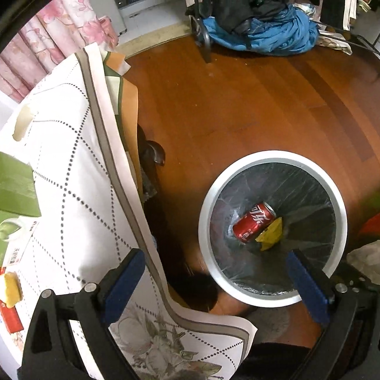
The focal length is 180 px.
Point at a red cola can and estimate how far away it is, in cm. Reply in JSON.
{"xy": [254, 223], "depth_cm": 43.4}
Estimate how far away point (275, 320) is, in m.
0.414
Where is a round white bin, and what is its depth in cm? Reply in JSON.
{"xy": [342, 210], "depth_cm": 24.8}
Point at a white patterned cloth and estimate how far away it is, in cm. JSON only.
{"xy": [75, 181], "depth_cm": 11.6}
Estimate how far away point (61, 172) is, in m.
0.111
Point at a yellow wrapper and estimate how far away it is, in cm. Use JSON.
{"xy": [272, 235], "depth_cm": 43.1}
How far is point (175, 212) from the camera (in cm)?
54.6
